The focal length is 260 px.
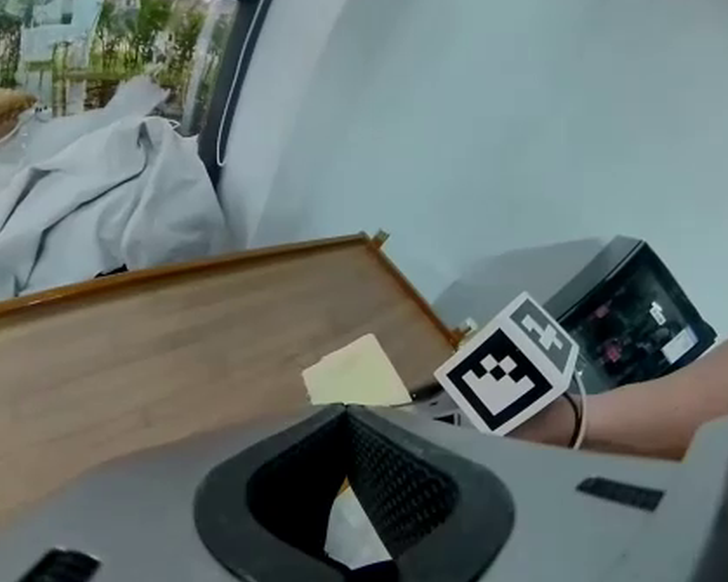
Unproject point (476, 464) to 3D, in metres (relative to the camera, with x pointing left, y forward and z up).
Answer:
(-0.032, 0.063, -0.048)

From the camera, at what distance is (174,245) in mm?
375

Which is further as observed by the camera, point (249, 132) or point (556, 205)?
point (556, 205)

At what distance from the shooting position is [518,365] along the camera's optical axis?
0.154 m

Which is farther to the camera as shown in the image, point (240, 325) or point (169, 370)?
point (240, 325)

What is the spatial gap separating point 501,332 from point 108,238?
54.2 centimetres

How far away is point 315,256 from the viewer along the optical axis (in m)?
0.410

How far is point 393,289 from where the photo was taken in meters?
0.459

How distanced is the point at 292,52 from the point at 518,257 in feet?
3.685

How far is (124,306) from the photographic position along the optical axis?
0.205 m

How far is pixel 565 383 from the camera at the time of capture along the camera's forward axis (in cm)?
13.9

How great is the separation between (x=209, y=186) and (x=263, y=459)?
18.95 inches

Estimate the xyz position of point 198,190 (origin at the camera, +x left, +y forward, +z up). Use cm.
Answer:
(28.9, 39.0, 17.8)

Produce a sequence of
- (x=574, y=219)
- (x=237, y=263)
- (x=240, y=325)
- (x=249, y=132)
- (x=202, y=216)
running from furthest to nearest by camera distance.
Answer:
(x=574, y=219), (x=249, y=132), (x=202, y=216), (x=237, y=263), (x=240, y=325)

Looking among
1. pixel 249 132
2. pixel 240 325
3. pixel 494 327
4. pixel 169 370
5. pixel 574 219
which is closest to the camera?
pixel 494 327

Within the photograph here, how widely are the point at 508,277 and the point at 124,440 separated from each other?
4.300 ft

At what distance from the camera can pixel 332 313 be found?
14.01 inches

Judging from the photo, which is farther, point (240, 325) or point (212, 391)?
point (240, 325)

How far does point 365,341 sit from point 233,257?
0.636 ft

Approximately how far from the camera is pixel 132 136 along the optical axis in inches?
13.01

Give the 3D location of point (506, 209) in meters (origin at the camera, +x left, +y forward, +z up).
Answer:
(-0.568, 0.958, 0.317)

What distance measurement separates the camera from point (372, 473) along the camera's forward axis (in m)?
0.088

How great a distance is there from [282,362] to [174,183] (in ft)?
1.166
